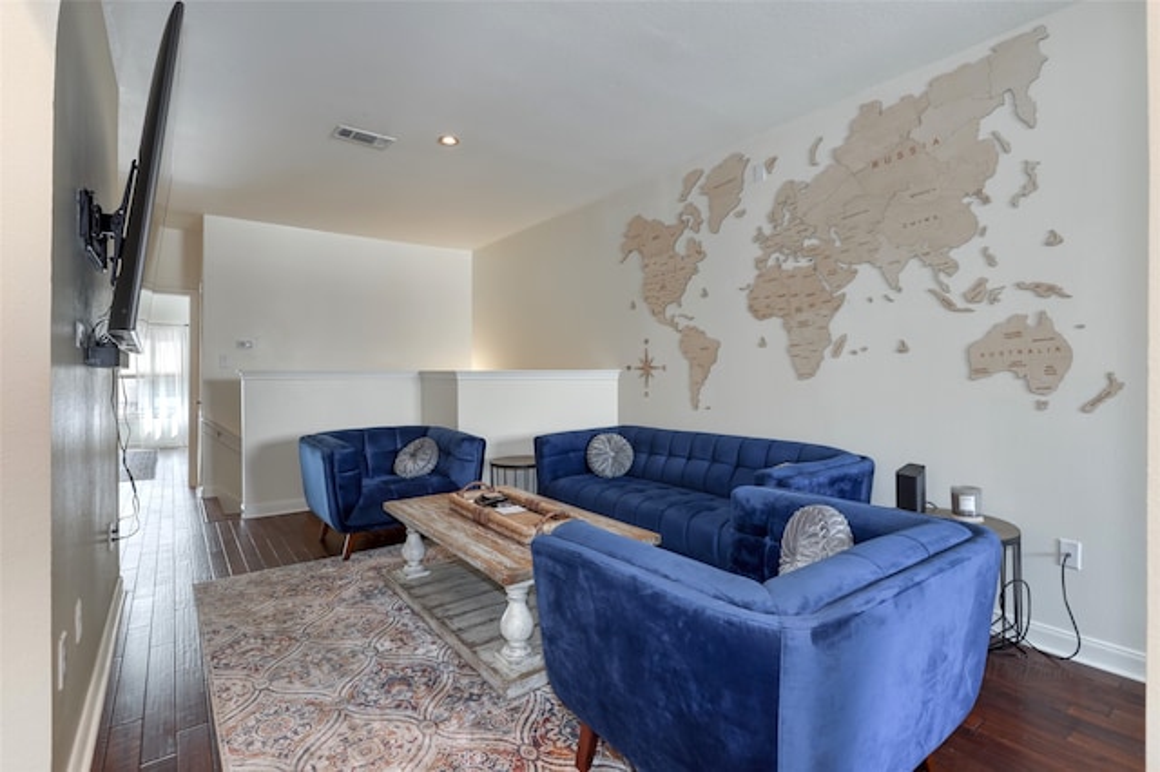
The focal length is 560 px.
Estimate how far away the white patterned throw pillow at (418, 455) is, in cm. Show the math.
Endpoints: (395, 457), (439, 457)
True size ≈ 30.5 cm
Size in the image = 439 - 395 = 44 px
Depth = focal length · true size / size in the image = 560 · 30.5 / 44 = 388.2 cm
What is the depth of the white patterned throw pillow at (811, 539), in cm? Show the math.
Endpoints: (778, 563), (853, 534)
True size ≈ 24.6 cm
Size in the image = √((853 - 778)² + (563 - 534)²) = 80 px
Depth = focal length · true size / size in the image = 560 · 24.6 / 80 = 172.2 cm
